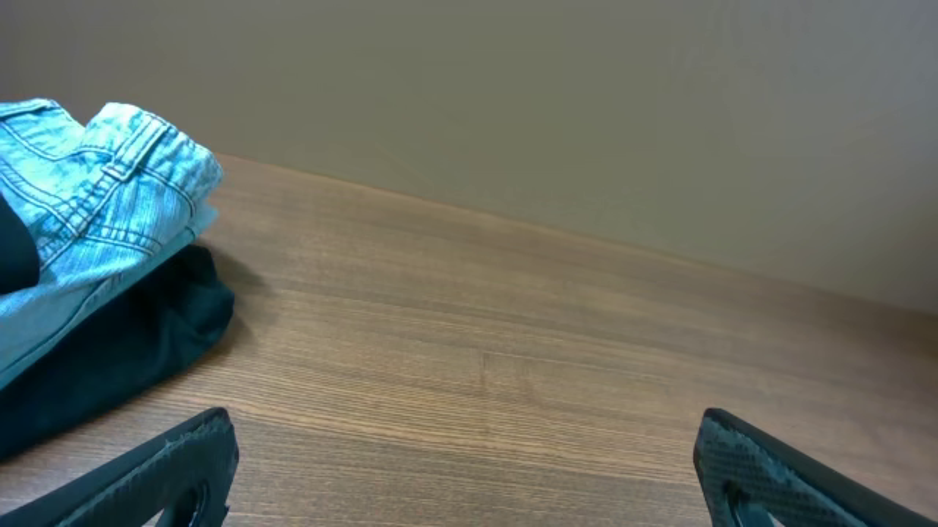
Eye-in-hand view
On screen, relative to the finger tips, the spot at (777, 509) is lower.
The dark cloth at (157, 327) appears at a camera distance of 28.3 cm.
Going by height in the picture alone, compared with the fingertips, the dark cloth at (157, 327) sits higher.
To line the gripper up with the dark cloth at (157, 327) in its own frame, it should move 18.7 cm left and 8.6 cm down.
